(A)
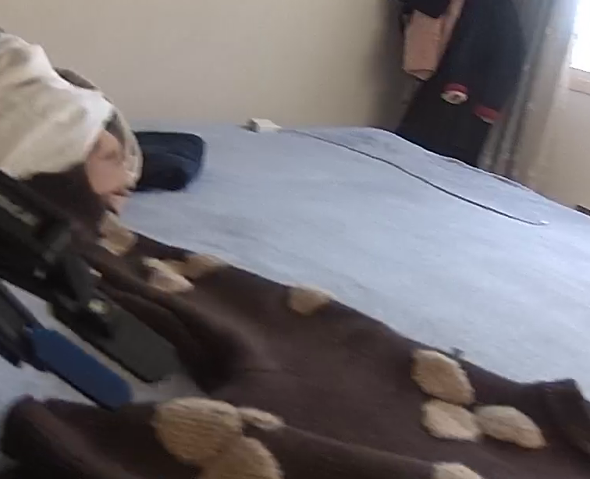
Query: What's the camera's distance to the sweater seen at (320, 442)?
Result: Approx. 25.5 cm.
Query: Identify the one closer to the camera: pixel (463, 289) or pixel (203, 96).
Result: Pixel (463, 289).
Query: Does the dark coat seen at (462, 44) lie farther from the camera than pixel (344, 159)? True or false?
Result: True.
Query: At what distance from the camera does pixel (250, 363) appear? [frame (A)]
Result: Approx. 34.8 cm.
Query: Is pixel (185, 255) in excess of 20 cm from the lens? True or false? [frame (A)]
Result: True.
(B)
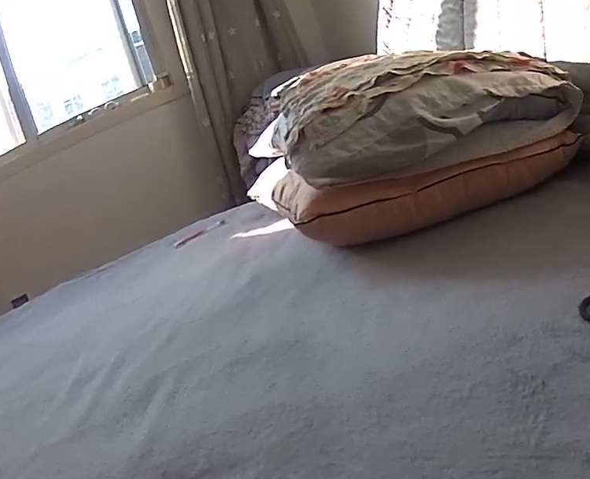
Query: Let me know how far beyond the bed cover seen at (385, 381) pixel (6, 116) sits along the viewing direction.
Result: Approx. 203.3 cm.
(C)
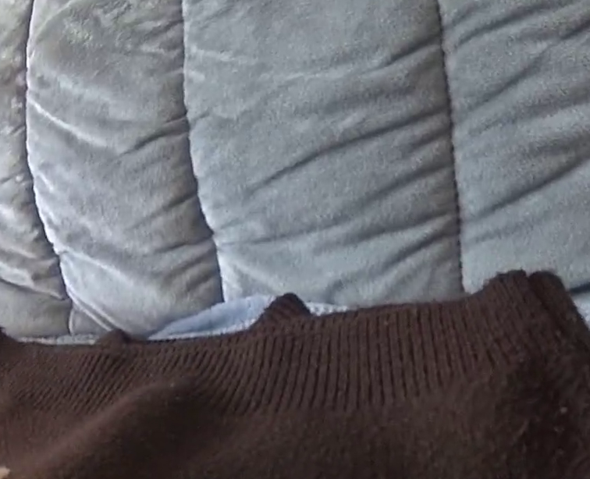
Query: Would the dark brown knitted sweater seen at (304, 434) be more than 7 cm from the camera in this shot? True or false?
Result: True.
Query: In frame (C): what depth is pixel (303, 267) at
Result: Approx. 29.9 cm.
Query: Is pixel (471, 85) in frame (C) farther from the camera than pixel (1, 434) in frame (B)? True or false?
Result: False.
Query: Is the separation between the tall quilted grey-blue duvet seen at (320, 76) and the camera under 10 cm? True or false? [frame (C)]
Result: False.
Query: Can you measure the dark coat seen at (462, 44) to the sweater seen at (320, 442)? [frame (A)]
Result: Approx. 240.4 cm.
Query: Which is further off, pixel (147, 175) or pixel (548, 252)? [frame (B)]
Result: Pixel (147, 175).
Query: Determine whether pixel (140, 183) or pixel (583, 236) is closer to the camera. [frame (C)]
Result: Pixel (583, 236).
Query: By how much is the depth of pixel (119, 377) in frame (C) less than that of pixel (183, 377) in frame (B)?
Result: 31.0 cm.
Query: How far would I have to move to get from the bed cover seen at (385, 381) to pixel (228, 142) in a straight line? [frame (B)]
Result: Approx. 208.5 cm.
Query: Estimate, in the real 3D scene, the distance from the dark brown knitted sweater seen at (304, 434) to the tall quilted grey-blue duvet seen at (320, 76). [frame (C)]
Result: Approx. 17.0 cm.
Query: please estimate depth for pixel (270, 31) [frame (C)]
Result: Approx. 28.1 cm.
